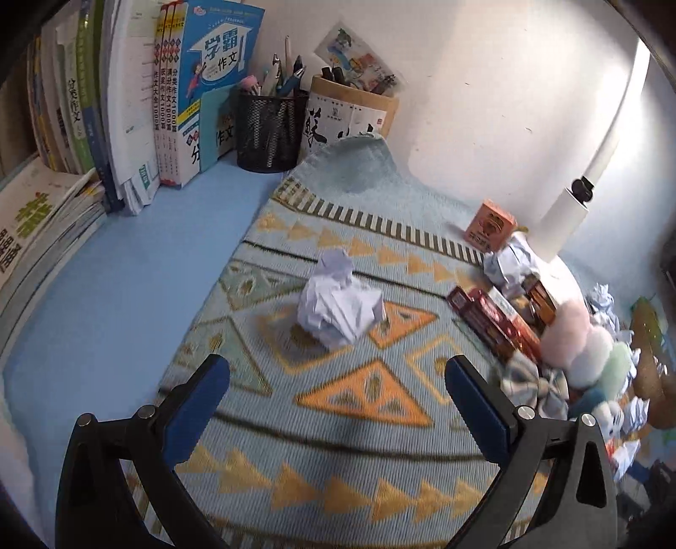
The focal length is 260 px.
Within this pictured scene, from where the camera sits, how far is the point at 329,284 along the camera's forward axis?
0.448 ft

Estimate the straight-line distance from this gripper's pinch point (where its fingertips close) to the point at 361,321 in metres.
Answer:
0.020

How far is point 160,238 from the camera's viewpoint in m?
0.189

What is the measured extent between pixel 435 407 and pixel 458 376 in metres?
0.071

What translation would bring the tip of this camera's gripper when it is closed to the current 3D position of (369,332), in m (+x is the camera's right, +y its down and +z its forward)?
(0.023, -0.001, 0.043)

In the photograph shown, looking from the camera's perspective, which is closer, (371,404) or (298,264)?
(371,404)

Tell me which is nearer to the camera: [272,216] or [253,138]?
[272,216]

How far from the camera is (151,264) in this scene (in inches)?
6.70

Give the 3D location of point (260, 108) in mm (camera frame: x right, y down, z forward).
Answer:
(-82, -188, 228)

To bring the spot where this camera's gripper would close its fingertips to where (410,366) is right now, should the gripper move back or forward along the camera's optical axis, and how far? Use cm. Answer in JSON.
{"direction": "forward", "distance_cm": 3.1}

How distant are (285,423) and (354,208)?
0.214m

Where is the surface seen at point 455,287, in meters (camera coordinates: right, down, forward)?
(0.100, 0.005, 0.200)

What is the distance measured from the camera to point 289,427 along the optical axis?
0.123 metres

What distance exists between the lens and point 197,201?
0.230 meters

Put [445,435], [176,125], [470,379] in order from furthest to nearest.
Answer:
[176,125] > [445,435] > [470,379]

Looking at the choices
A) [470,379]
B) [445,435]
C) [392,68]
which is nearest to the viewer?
[470,379]

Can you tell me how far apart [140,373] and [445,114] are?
395mm

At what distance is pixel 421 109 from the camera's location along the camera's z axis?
0.260 meters

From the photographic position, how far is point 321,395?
0.140 m

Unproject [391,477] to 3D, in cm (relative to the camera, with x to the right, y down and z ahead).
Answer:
(3.1, 10.9, 11.3)

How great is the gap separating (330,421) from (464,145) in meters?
0.345

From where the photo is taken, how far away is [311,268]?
200mm

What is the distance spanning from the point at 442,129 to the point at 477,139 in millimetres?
50

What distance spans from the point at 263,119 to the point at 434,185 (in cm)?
24.3

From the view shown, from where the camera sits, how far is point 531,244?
27.9cm

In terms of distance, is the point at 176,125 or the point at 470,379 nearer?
the point at 470,379

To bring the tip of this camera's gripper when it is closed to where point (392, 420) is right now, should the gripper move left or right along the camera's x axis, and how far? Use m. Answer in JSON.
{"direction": "right", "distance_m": 0.034}
